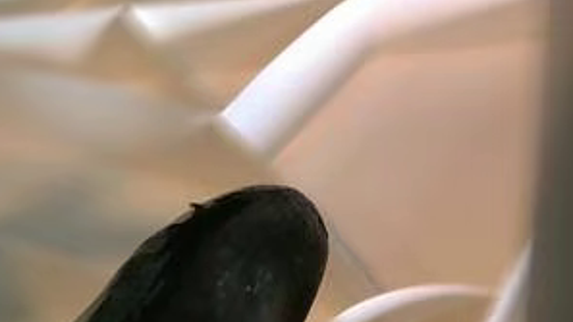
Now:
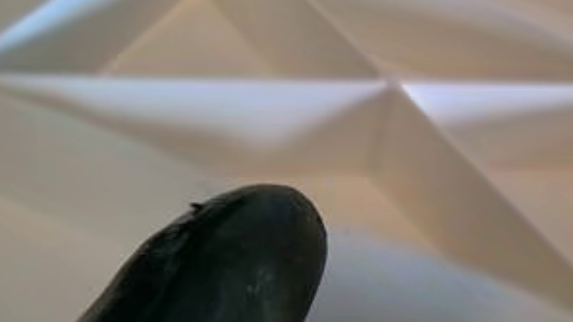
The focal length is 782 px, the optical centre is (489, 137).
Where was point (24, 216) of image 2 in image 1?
[409, 172]
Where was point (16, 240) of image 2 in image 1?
[408, 185]
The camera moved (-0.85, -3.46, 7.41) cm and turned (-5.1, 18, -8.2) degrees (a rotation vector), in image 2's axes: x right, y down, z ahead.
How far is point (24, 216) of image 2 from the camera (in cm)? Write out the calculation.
In image 1: (409, 172)
Lens distortion: small
Without the rotation = (409, 172) rotated by (5.1, -18, 8.2) degrees = (145, 70)
Shift in y = 70 - 216 = -146 px
Pixels from centre = 70 - 137 = -67 px
Depth = (focal length * move down - pixels from centre * move ahead) / shift = (782 * (-3.46) - (-67) * 7.41) / (-146) = (-2705.72 - (-496.47)) / (-146) = -2209.25 / (-146) = 15.1 cm
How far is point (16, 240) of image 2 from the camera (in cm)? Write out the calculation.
In image 1: (408, 185)
Lens distortion: small
Without the rotation = (408, 185) rotated by (5.1, -18, 8.2) degrees = (142, 84)
Shift in y = 84 - 240 = -156 px
Pixels from centre = 84 - 137 = -53 px
Depth = (focal length * move down - pixels from centre * move ahead) / shift = (782 * (-3.46) - (-53) * 7.41) / (-156) = (-2705.72 - (-392.73)) / (-156) = -2312.99 / (-156) = 14.8 cm
